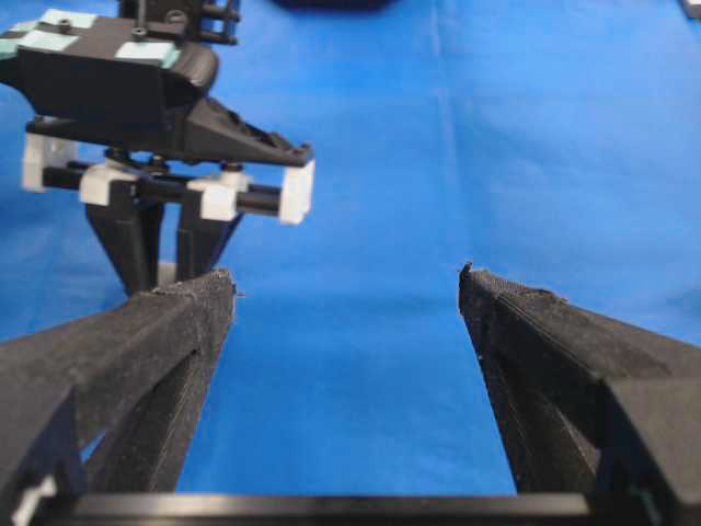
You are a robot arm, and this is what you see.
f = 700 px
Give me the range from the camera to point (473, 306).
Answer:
155 mm.
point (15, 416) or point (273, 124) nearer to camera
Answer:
Point (15, 416).
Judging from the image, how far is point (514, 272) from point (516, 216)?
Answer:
47 mm.
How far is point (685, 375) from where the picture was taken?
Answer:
93 mm.
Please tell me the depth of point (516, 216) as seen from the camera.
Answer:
462 mm.
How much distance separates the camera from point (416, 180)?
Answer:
483 mm.
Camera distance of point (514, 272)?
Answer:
434 mm.
